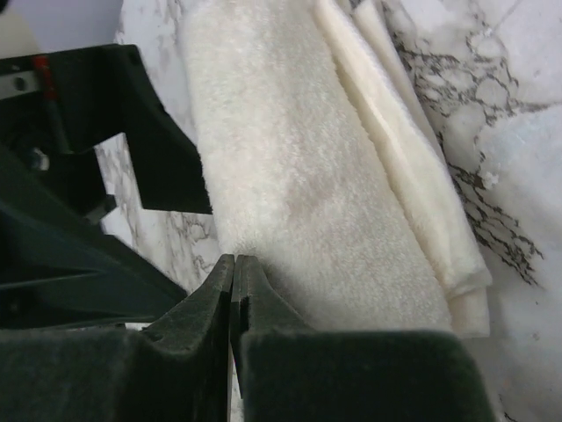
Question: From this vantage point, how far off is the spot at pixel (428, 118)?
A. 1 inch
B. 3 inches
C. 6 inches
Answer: C

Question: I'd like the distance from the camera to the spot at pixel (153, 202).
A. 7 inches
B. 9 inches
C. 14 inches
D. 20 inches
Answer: B

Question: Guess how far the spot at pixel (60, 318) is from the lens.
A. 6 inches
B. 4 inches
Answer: A

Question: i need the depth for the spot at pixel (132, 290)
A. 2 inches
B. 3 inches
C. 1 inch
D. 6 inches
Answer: D

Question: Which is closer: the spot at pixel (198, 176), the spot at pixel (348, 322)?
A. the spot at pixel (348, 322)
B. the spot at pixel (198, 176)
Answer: A

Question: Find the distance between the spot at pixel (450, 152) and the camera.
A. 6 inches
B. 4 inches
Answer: A

